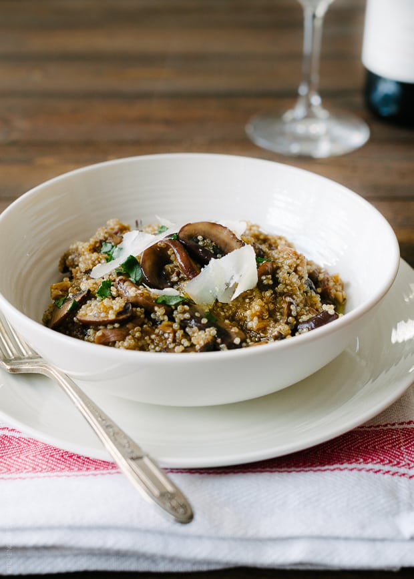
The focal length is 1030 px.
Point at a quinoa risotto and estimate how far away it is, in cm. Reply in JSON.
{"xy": [190, 288], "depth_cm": 43.9}
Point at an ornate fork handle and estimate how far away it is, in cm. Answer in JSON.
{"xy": [119, 446], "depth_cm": 38.5}
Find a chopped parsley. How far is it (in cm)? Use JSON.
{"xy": [171, 299], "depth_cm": 43.7}
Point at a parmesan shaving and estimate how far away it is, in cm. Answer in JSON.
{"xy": [224, 277], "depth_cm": 44.0}
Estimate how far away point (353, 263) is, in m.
0.484
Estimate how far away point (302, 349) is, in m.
0.391
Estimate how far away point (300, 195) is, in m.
0.521
